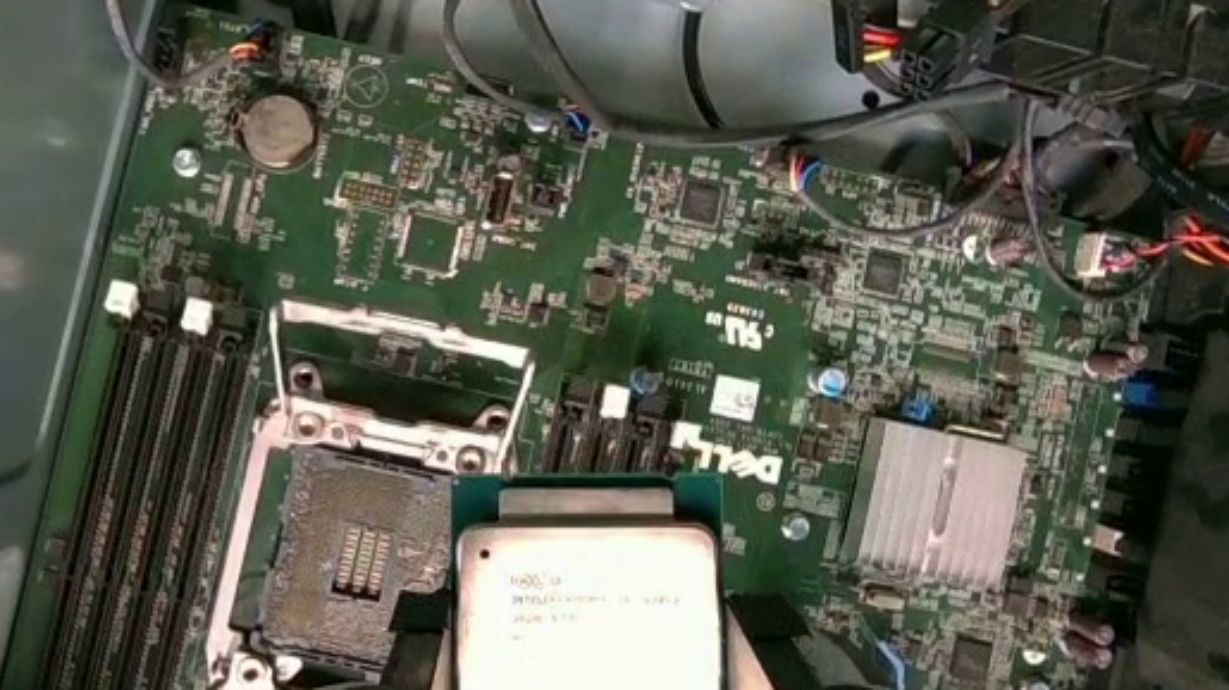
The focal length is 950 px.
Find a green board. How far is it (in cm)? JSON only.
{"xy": [619, 268], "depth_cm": 27.5}
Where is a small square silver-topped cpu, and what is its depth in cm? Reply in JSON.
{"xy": [588, 621], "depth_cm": 14.7}
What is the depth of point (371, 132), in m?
0.27
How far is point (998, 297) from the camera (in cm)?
28.3
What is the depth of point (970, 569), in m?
0.27
